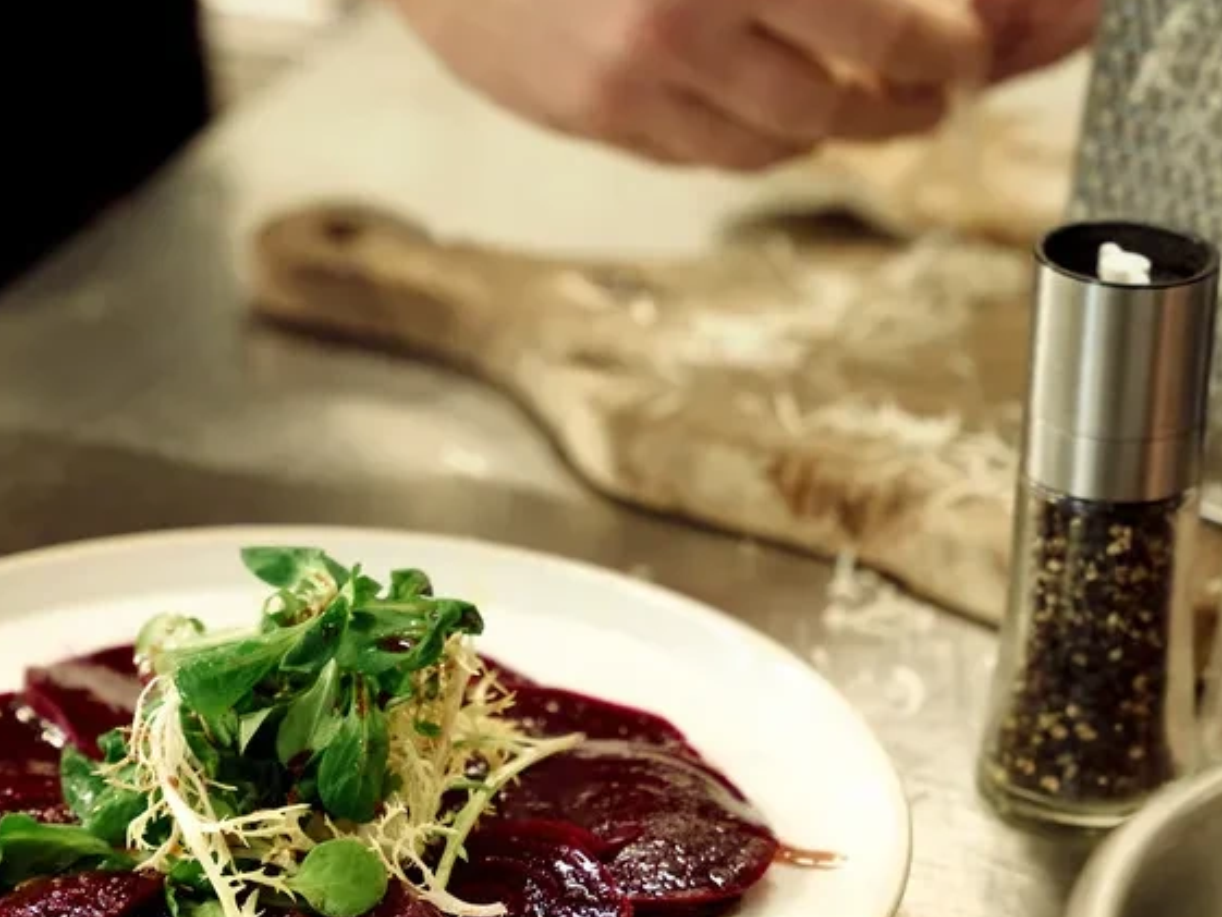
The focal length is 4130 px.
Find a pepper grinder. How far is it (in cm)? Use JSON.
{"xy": [1107, 530], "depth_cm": 89.7}
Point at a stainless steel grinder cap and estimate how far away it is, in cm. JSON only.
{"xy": [1120, 364], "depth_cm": 87.5}
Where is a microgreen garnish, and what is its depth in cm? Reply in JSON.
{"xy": [292, 759], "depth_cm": 84.4}
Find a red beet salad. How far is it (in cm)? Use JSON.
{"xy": [264, 854], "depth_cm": 83.5}
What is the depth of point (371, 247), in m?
1.21
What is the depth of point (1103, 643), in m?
0.91
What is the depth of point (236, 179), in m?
1.32
